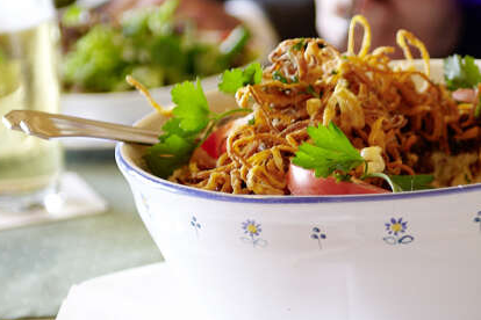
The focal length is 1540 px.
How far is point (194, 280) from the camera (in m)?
0.76
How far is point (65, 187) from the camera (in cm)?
108.9
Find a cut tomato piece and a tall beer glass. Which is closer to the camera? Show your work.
Cut tomato piece: at (325, 184), depth: about 73.4 cm
Tall beer glass: at (7, 62), depth: about 105.6 cm
Depths: 73.4 < 105.6
Closer: cut tomato piece
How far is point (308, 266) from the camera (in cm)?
71.9
